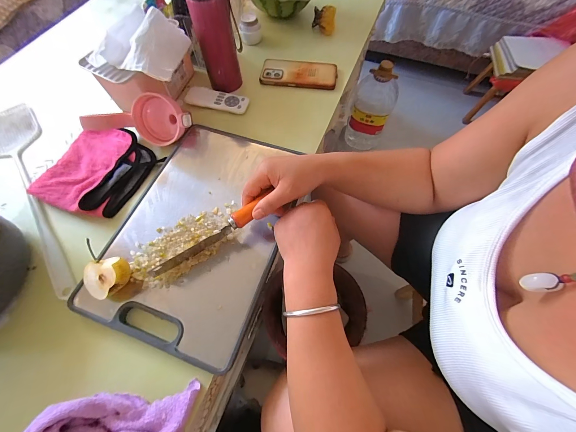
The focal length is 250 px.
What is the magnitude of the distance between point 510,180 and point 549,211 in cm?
4.9

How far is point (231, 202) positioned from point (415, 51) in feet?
4.309

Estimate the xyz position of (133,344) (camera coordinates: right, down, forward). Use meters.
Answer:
(-0.205, 0.170, 0.329)

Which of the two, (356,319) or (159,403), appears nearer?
(159,403)

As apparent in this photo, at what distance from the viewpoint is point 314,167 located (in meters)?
0.325

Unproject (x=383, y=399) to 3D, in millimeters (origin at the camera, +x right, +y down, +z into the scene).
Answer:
(116, 223, 301)

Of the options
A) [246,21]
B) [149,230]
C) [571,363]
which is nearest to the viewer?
[571,363]

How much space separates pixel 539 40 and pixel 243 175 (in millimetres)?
1288

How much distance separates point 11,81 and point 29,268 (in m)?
0.457

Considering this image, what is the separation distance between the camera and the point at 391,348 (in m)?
0.393

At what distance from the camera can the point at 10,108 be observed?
20.18 inches

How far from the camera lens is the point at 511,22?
0.944 metres

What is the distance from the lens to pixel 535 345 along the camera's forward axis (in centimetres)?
19.8

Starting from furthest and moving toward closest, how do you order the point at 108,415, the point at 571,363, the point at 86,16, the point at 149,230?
the point at 86,16, the point at 149,230, the point at 108,415, the point at 571,363

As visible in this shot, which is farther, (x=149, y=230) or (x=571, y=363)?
(x=149, y=230)

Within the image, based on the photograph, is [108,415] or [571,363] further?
[108,415]

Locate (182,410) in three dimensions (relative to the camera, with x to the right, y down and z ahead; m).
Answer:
(-0.120, 0.222, 0.284)

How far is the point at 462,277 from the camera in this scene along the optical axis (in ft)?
0.898

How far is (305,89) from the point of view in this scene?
0.530 meters

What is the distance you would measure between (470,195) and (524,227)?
114mm

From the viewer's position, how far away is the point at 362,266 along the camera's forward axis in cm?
111.0

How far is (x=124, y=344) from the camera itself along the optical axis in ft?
1.076

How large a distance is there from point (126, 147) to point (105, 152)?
0.114 feet
